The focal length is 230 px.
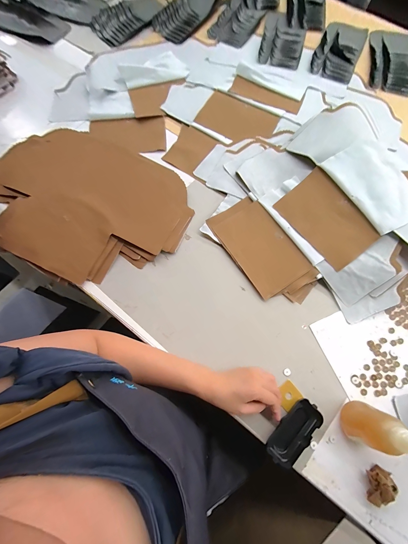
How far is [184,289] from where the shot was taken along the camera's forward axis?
499 mm

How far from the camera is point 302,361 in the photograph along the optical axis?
431 mm

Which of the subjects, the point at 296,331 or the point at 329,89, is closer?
the point at 296,331

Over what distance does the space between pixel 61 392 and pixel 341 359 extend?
1.506 feet

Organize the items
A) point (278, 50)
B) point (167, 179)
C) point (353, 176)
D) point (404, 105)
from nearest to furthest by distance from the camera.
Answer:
point (353, 176), point (167, 179), point (404, 105), point (278, 50)

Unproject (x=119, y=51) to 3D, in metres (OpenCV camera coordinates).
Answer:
(-0.242, -0.630, 0.737)

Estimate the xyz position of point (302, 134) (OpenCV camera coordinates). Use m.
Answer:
(0.234, -0.319, 0.560)

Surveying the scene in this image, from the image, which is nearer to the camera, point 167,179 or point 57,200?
point 57,200

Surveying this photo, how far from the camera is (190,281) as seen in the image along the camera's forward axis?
1.658ft

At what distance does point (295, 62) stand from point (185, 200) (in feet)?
1.884

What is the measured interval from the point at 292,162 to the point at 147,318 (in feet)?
1.588

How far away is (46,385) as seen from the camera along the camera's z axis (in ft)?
0.736

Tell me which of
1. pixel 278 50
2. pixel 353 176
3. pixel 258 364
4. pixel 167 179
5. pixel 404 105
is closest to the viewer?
pixel 258 364

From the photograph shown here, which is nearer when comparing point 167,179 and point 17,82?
point 167,179

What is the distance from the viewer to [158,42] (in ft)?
2.511

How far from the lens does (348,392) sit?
40.4cm

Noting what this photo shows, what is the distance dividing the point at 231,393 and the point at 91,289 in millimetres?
349

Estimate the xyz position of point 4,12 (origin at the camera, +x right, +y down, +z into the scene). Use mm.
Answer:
(-575, -744, 764)

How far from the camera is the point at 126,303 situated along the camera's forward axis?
1.573ft

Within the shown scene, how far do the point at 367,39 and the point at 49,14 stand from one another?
0.959 m

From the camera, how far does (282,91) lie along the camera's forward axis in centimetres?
67.0

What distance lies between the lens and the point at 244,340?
45.6cm

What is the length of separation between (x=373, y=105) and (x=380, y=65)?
16.9 centimetres
